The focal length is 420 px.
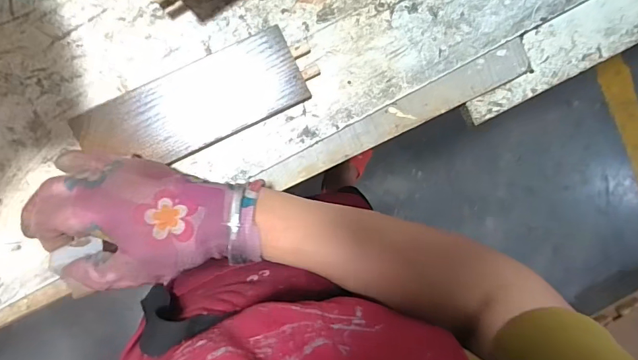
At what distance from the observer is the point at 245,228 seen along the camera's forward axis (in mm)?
282

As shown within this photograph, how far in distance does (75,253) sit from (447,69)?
1.104 feet

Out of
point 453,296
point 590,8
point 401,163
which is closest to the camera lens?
point 453,296

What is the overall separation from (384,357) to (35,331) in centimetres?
133.2

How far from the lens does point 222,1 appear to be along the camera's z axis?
0.349 metres

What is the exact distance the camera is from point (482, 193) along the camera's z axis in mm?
1375

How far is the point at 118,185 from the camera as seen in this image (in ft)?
0.899

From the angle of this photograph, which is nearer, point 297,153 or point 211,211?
point 211,211

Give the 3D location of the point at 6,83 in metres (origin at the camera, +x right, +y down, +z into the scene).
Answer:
(-0.250, -0.078, 0.336)

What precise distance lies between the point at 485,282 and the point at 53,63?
0.366m

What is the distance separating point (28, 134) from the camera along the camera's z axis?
1.118ft

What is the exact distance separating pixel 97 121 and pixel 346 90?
206 mm

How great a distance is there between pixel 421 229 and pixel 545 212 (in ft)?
4.394

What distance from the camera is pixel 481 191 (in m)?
1.374

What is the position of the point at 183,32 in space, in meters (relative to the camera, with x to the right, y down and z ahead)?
(-0.113, -0.124, 0.348)

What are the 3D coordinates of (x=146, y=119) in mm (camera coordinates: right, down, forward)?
(-139, -49, 337)

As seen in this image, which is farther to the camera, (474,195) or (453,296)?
(474,195)

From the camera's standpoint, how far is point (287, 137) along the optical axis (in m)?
0.367

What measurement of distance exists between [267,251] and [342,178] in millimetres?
930

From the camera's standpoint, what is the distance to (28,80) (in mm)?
337

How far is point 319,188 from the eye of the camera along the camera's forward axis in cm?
129.4

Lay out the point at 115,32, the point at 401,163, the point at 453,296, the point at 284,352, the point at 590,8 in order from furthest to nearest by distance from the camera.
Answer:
1. the point at 401,163
2. the point at 590,8
3. the point at 115,32
4. the point at 453,296
5. the point at 284,352
